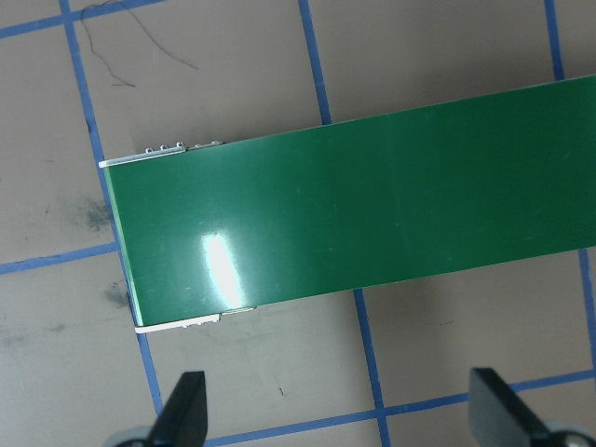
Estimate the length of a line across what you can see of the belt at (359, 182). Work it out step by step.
True span ≈ 14.8 cm
Endpoints: (349, 121), (378, 284)
Span in pixels = √((378 - 349)² + (284 - 121)²) = 166 px
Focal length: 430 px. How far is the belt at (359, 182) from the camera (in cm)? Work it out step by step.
Depth = focal length × true span / span in pixels = 430 × 14.8 / 166 = 38.3 cm
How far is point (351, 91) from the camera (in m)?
0.45
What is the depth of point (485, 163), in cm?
38.2
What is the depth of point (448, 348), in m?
0.47
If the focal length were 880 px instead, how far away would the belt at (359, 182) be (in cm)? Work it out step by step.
Depth = focal length × true span / span in pixels = 880 × 14.8 / 166 = 78.5 cm
